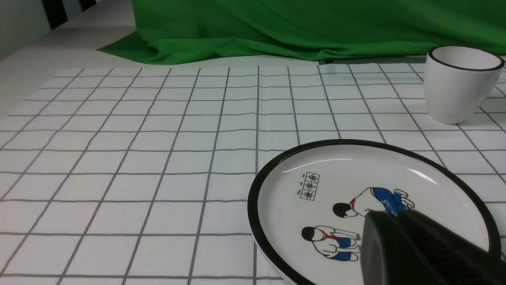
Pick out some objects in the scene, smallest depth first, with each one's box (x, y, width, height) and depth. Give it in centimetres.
1. white plate: [248, 140, 252, 145]; 30.6 cm
2. white cup: [424, 46, 80, 78]; 37.8 cm
3. green cloth: [99, 0, 407, 64]; 61.0 cm

